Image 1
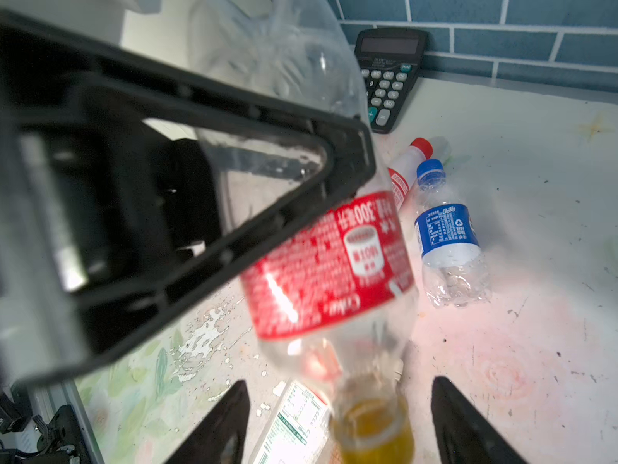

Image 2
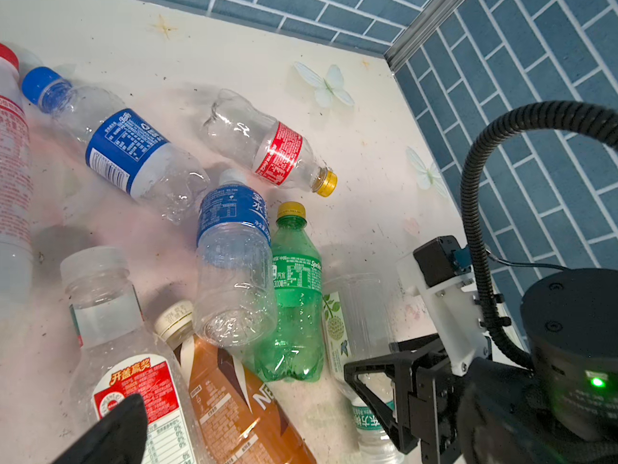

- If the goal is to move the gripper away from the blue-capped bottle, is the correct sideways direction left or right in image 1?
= left
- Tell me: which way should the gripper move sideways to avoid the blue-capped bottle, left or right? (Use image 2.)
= right
